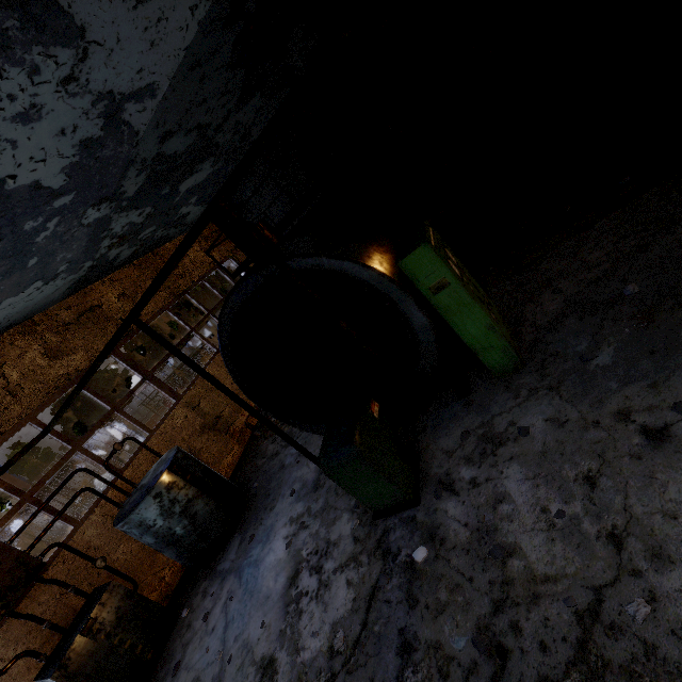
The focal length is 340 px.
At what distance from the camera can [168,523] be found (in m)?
7.31

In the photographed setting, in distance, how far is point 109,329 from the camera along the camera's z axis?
10.3 m

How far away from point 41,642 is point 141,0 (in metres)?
10.5

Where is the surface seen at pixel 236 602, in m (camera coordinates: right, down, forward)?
(-1.88, 4.68, 6.10)

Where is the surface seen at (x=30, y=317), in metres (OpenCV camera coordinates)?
(-8.07, -0.62, 8.86)

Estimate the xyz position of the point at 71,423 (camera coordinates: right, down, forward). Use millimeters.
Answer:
(-25743, 7901, 32625)

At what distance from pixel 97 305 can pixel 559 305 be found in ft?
39.4

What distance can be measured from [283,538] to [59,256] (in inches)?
306

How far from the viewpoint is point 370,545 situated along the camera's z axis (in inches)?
190

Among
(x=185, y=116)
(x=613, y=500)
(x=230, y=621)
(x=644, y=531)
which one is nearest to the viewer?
(x=644, y=531)

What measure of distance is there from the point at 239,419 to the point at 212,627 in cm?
646

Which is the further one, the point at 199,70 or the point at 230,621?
the point at 199,70

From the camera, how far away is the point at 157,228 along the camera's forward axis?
11.5 metres

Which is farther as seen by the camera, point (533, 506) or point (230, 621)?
point (230, 621)

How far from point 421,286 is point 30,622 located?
9216 mm

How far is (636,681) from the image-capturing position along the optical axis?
2.34 meters

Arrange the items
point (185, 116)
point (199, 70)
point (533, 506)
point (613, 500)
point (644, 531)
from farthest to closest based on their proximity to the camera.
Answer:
point (185, 116) → point (199, 70) → point (533, 506) → point (613, 500) → point (644, 531)

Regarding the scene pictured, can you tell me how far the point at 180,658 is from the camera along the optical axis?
6152 mm

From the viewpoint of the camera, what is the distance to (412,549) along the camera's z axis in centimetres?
429

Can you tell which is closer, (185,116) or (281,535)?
(281,535)

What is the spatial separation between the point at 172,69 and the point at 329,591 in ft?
28.4

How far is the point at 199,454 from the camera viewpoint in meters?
10.3

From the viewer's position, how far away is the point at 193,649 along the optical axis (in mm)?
6055
